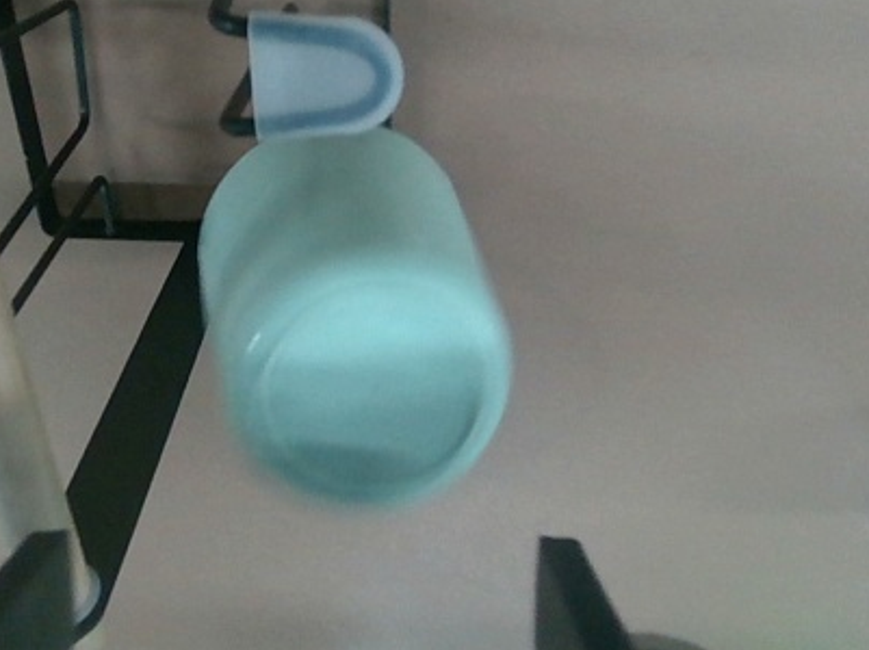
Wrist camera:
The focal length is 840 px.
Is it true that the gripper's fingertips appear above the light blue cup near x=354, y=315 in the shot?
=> No.
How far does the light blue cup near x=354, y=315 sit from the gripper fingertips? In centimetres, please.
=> The light blue cup near x=354, y=315 is 4.9 cm away.
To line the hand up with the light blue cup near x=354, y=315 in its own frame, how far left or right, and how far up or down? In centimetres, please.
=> Move the gripper 0.8 cm right and 4.6 cm up.
